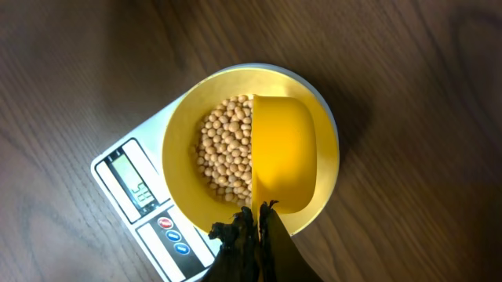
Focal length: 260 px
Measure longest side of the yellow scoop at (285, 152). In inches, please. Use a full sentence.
The span of the yellow scoop at (285, 152) along its longest direction is 2.1 inches.

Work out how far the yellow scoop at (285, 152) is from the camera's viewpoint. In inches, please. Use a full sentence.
Measured from the camera, the yellow scoop at (285, 152) is 4.3 inches away.

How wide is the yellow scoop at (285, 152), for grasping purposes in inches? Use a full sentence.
The true width of the yellow scoop at (285, 152) is 1.1 inches.

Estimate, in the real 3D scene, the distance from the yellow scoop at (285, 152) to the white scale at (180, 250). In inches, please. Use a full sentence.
The 3D distance between the yellow scoop at (285, 152) and the white scale at (180, 250) comes to 7.2 inches.

